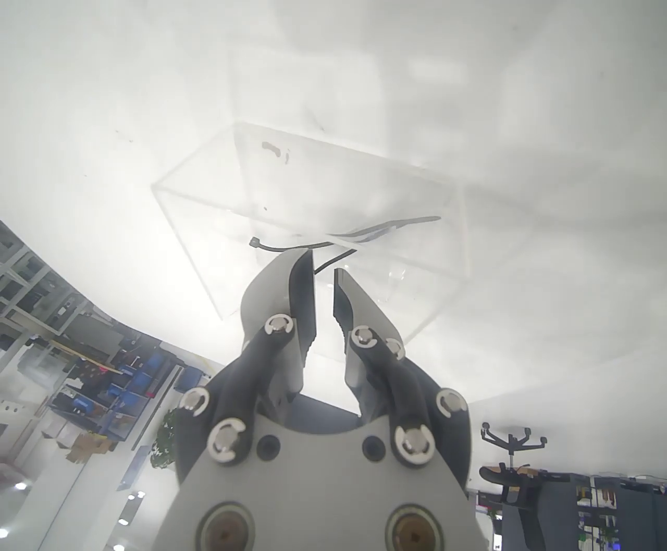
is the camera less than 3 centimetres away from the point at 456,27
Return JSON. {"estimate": false}
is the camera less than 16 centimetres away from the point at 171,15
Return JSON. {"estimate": true}
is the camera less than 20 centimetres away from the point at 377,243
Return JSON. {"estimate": true}
